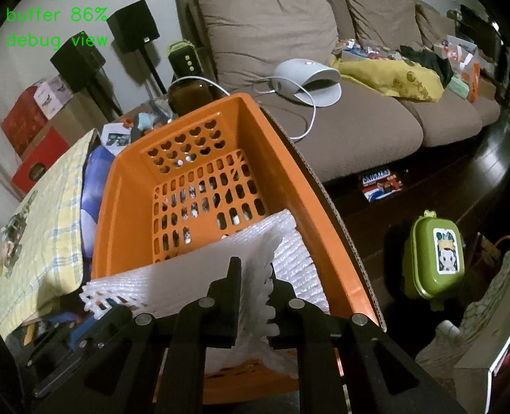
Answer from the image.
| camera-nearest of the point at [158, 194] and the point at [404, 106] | point at [158, 194] |
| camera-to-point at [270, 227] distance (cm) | 15.4 |
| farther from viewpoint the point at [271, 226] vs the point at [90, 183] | point at [90, 183] |
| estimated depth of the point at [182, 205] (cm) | 27.9 |
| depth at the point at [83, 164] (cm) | 24.7 |
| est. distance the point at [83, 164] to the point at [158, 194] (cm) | 15.0 |
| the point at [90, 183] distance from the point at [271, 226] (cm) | 27.2 |
